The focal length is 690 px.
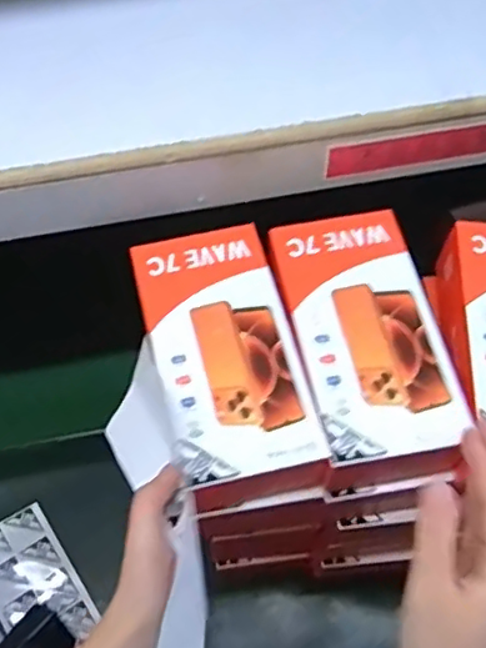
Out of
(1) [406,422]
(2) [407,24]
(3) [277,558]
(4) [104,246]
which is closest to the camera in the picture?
(1) [406,422]

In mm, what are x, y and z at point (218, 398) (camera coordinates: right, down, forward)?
(-16, 47, 440)

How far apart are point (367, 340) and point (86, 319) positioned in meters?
0.43

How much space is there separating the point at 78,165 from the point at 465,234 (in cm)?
27.9

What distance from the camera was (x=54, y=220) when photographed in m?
0.49

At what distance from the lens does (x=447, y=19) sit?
56.6cm

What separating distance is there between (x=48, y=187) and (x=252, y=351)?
17.8 cm

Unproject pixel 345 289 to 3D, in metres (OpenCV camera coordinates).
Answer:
(0.070, -0.025, 0.485)

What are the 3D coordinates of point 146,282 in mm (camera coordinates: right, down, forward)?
(-68, -29, 480)

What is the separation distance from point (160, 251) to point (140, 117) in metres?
0.16

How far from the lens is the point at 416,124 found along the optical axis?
1.618 feet

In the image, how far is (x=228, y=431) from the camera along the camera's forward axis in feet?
1.42

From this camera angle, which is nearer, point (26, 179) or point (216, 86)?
point (26, 179)

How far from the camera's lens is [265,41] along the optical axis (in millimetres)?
577

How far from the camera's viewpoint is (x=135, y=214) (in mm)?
506

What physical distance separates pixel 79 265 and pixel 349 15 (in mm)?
391

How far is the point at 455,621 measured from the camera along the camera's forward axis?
364 millimetres

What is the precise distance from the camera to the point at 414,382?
0.45 m

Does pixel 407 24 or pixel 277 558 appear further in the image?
pixel 277 558

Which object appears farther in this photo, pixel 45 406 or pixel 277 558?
pixel 45 406

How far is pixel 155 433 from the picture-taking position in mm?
451

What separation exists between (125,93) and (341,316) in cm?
27.3

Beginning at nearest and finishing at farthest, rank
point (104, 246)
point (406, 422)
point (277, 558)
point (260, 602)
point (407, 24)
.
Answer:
point (406, 422) < point (407, 24) < point (277, 558) < point (104, 246) < point (260, 602)
